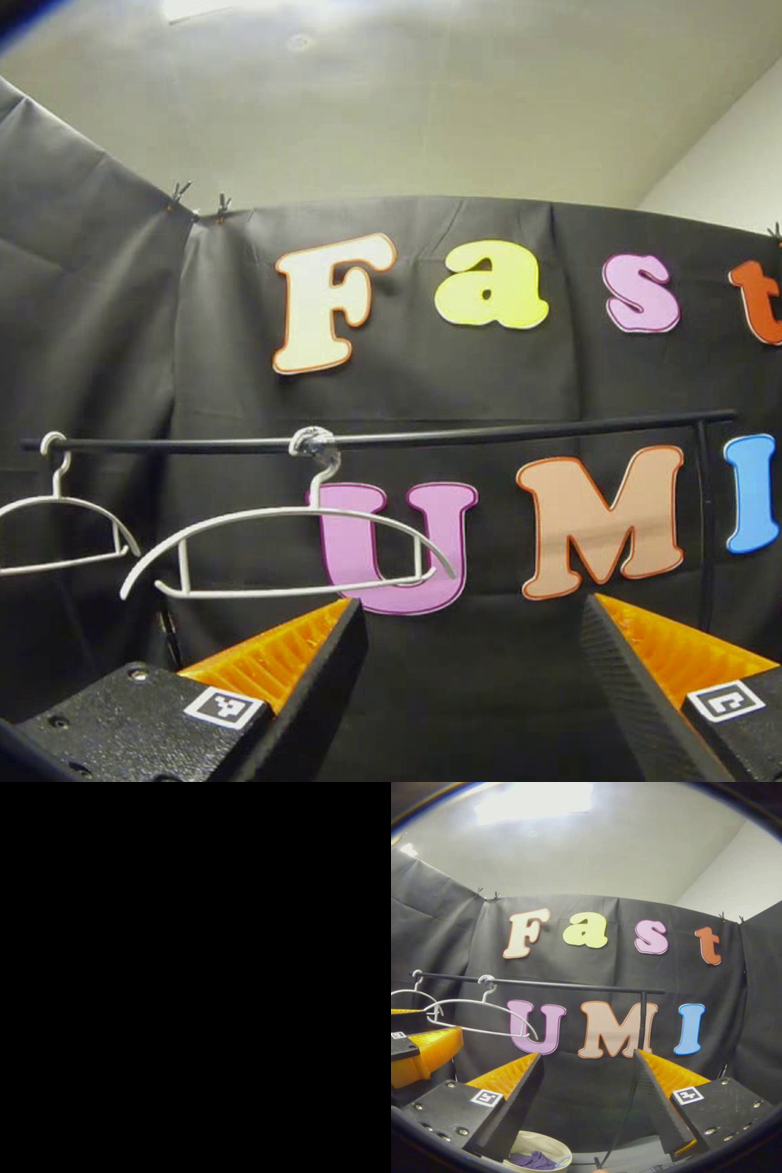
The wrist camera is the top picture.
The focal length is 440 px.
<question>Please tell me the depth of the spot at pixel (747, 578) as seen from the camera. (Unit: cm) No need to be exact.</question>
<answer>Its depth is about 45 cm.</answer>
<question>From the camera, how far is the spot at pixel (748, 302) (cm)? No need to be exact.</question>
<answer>Around 62 cm.</answer>
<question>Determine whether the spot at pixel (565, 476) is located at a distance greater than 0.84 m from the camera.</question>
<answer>no</answer>
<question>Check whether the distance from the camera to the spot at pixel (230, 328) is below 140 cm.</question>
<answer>yes</answer>
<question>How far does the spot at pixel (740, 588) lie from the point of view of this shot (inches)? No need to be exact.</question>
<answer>The camera is 18 in from the spot at pixel (740, 588).</answer>
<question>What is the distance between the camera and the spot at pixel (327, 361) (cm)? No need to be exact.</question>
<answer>It's roughly 66 cm from the lens.</answer>
